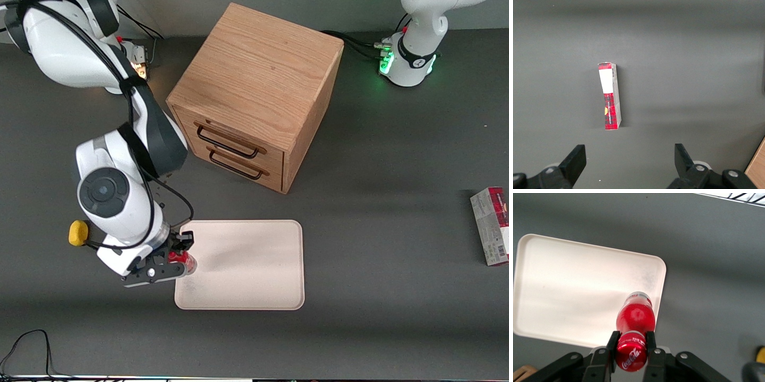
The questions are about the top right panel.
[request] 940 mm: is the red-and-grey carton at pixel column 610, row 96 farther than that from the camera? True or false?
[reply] false
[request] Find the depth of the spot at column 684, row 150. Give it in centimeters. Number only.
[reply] 12.2
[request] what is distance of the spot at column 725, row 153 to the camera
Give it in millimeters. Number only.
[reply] 579
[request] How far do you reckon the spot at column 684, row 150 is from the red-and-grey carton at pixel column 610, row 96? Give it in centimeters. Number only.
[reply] 39.2
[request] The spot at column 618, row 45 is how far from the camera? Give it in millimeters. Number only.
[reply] 503
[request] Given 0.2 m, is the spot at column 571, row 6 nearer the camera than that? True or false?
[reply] false
